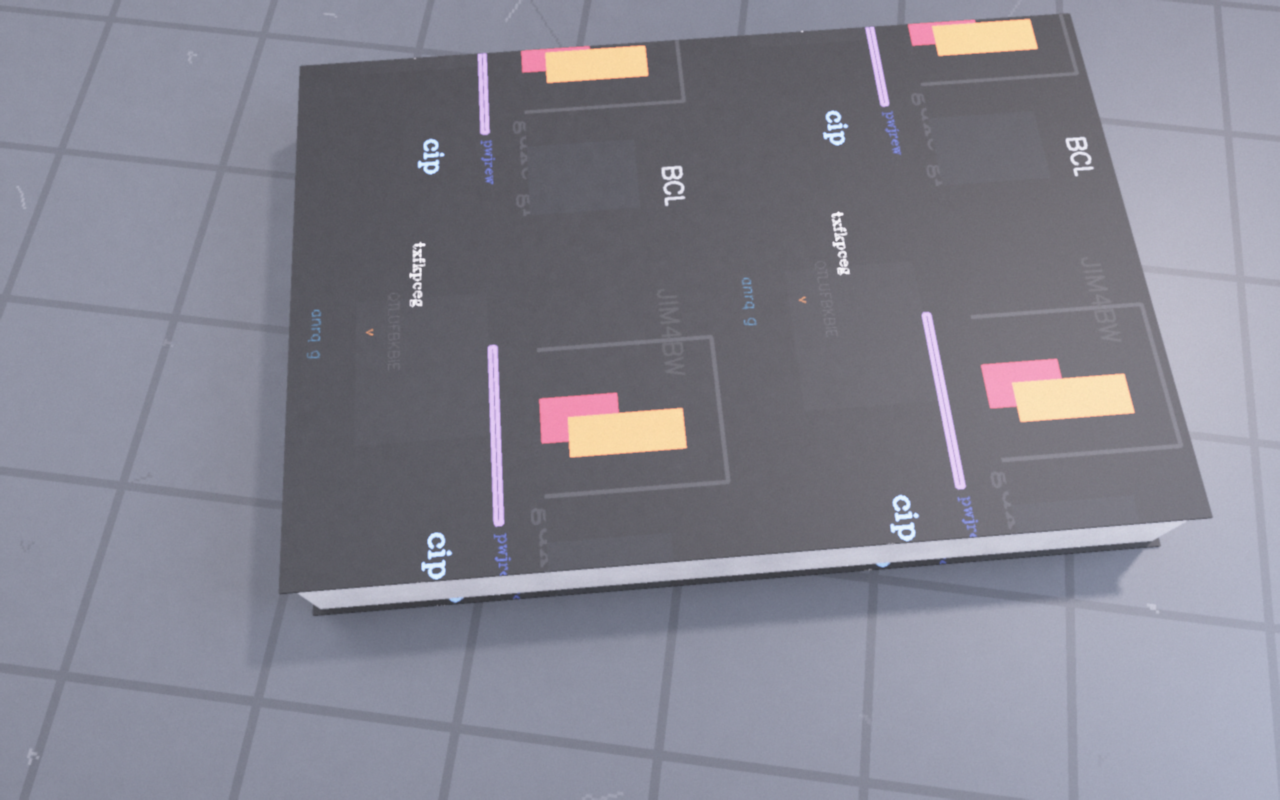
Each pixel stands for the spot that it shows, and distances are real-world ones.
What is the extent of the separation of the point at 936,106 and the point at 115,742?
0.889ft

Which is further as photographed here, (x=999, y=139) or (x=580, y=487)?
(x=999, y=139)

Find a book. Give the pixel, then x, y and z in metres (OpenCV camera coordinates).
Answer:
[715,318], at (0.019, -0.021, 0.279)

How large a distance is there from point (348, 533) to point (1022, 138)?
8.12 inches

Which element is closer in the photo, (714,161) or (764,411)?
(764,411)

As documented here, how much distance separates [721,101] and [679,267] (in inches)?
2.11

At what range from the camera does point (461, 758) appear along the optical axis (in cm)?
26.7

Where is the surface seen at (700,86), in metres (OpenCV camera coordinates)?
(0.017, -0.088, 0.305)

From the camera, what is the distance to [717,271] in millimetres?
284

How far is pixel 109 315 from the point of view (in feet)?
1.022

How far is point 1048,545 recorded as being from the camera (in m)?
0.280

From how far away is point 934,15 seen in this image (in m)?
0.350

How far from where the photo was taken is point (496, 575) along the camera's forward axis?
25.4 centimetres

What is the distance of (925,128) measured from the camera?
0.983 ft

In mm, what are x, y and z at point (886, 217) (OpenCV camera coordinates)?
(65, -48, 289)

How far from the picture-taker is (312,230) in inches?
11.36

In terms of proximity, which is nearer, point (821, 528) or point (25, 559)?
point (821, 528)

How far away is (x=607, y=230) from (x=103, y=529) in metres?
0.155
